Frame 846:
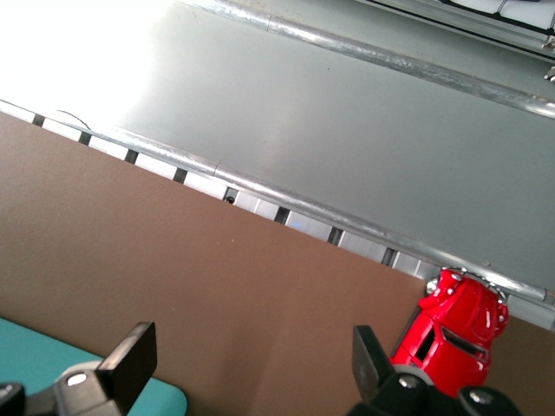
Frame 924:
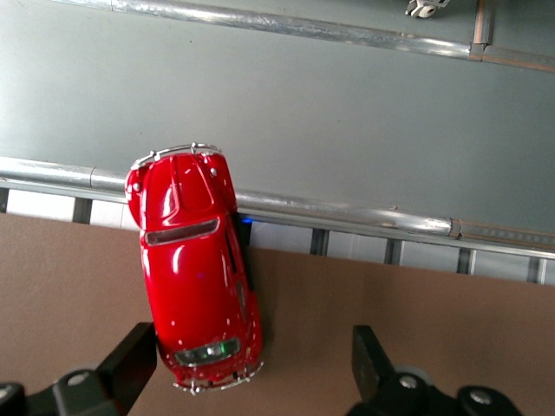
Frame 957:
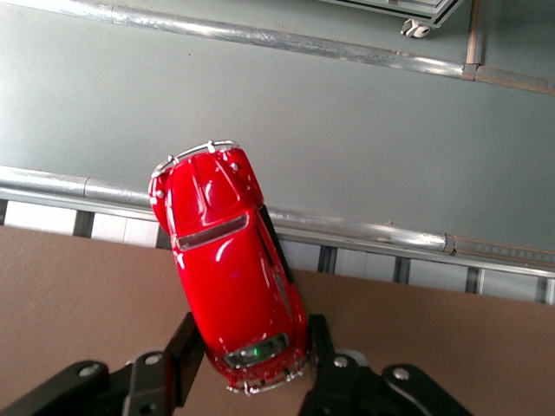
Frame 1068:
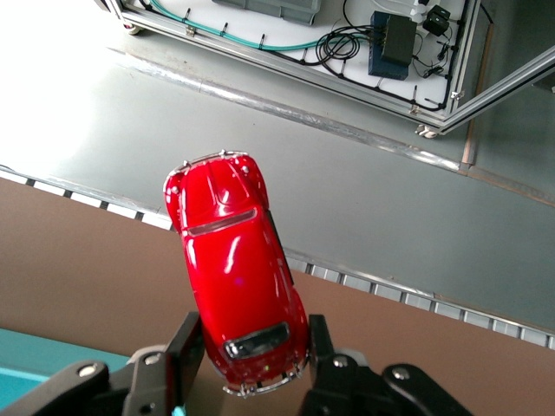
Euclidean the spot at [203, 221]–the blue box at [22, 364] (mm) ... 237
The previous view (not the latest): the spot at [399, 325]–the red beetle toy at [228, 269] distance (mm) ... 98
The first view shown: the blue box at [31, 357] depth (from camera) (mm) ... 210
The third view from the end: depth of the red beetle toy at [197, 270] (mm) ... 129
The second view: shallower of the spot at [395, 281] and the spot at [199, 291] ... spot at [199, 291]
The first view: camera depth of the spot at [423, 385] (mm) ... 102
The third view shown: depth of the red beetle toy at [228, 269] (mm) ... 126
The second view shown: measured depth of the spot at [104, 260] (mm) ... 164
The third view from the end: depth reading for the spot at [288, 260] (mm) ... 170
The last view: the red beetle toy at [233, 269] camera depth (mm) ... 132
